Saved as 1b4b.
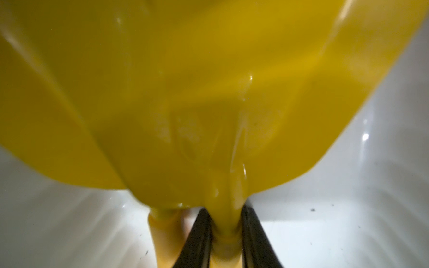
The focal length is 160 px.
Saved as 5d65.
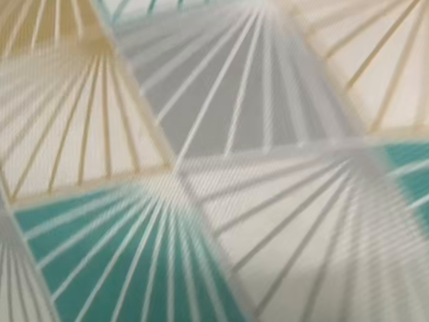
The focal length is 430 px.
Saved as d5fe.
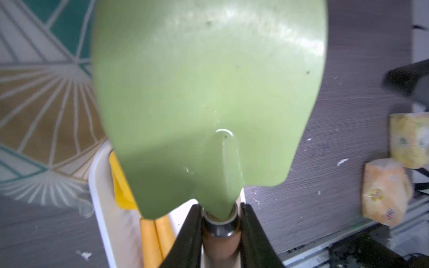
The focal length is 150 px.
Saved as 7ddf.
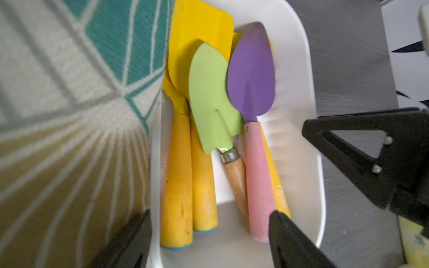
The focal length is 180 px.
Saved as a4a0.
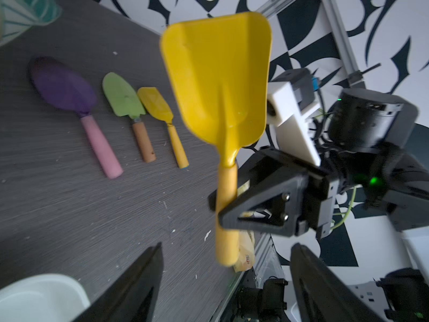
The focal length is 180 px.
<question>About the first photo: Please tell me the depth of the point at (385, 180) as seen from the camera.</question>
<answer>6.5 cm</answer>
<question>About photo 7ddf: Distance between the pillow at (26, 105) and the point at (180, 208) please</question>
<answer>13.2 cm</answer>
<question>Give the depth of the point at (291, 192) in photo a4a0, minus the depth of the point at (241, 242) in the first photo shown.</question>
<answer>8.9 cm</answer>
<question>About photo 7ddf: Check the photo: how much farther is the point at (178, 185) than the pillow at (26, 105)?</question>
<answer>11.4 cm</answer>
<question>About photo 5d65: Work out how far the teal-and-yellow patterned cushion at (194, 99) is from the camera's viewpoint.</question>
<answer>14.9 cm</answer>
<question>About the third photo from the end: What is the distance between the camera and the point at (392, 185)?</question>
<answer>33.4 cm</answer>
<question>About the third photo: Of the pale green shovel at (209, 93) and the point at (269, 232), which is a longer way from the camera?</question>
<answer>The point at (269, 232)</answer>
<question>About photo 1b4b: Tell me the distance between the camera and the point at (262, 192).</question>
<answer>8.6 cm</answer>
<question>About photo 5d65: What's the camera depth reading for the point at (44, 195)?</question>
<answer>15.9 cm</answer>
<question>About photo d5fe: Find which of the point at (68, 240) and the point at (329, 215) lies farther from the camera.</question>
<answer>The point at (329, 215)</answer>
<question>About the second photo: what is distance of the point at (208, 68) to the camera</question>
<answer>15.3 cm</answer>
